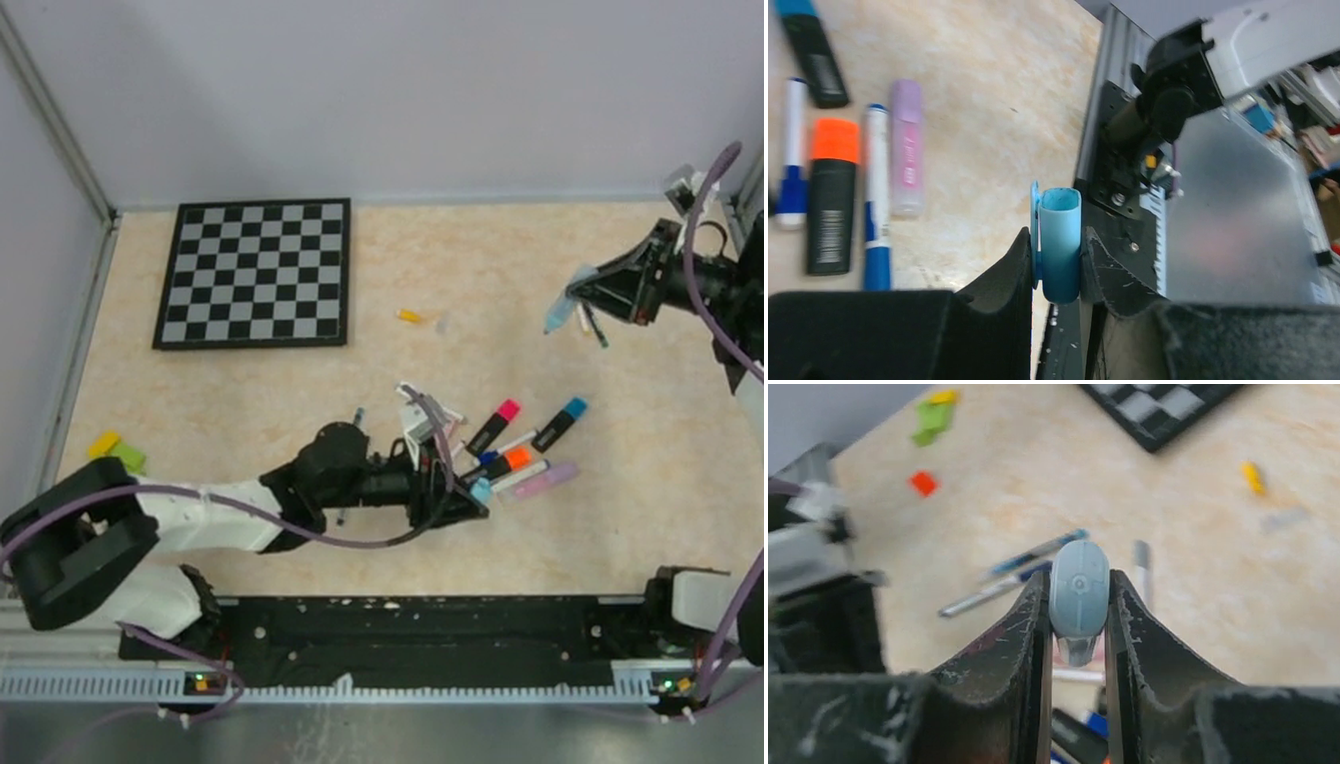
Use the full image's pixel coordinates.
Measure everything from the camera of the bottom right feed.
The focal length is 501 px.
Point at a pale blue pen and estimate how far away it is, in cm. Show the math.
Pixel: (1079, 572)
Opposite edges: (1049, 602), (1108, 604)
Apparent size = √((1108 − 1049)² + (604 − 602)²) = 59 px
Real size ≈ 1.3 cm
Distance from the camera = focal length × real size / apparent size = 501 × 1.3 / 59 = 11.0 cm
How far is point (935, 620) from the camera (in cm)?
56.4
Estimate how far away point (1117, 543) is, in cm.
52.9
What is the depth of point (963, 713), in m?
0.043
